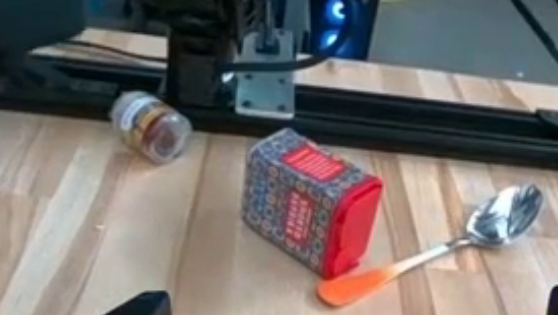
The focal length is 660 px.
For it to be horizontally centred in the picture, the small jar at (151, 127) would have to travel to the right.
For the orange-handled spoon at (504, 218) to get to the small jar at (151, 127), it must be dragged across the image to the left.
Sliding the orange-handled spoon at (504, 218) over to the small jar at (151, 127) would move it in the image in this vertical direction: up.
